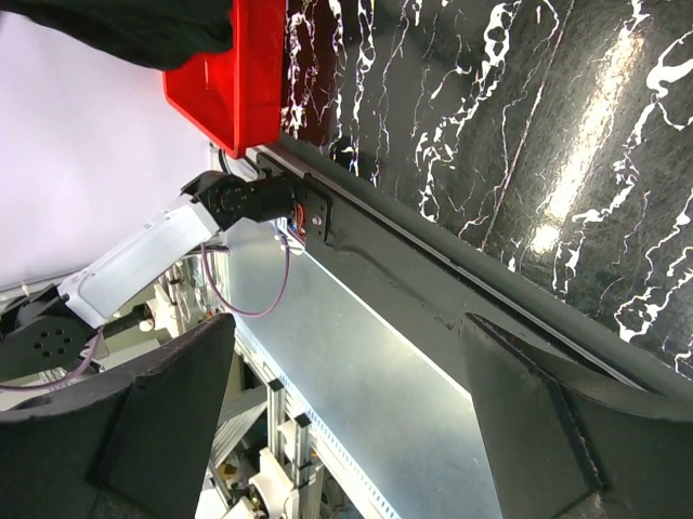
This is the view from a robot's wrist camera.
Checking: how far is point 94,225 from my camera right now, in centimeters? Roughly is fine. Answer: Approximately 81 cm.
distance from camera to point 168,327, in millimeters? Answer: Approximately 1462 mm.
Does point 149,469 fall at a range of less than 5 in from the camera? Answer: Yes.
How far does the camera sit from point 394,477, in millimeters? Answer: Approximately 664 mm.
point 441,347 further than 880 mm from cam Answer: No.
